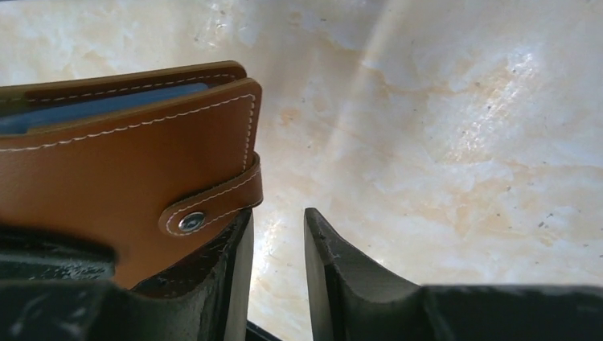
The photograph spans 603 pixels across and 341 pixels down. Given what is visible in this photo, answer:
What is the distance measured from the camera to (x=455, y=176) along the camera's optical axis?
8.00 inches

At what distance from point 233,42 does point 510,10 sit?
14.5 centimetres

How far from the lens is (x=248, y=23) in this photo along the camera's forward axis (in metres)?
0.201

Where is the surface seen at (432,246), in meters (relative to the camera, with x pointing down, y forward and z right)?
(0.049, 0.229, 0.085)

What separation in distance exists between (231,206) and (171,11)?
6.04 inches

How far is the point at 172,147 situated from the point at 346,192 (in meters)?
0.153

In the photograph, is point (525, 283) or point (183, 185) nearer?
point (183, 185)

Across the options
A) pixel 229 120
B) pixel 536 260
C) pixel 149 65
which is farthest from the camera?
pixel 149 65

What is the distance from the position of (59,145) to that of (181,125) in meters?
0.028

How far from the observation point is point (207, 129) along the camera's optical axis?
0.097m

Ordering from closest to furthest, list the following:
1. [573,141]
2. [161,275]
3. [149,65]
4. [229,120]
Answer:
[161,275] → [229,120] → [573,141] → [149,65]

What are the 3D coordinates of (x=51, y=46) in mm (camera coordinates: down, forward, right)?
(-96, 257, -193)

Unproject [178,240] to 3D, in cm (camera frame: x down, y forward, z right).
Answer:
(2.6, 12.8, -4.6)

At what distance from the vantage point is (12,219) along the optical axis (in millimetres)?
89

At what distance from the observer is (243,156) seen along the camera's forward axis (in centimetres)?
11.3

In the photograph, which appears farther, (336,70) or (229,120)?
(336,70)

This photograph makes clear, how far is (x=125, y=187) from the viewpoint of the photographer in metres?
0.097

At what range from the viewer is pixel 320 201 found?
0.791 feet

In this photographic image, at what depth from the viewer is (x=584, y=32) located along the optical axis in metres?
0.155

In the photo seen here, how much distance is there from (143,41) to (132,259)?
165 millimetres

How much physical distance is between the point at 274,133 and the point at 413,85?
0.298 feet

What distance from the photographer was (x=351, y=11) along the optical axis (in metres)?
0.181

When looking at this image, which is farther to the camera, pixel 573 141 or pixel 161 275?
pixel 573 141
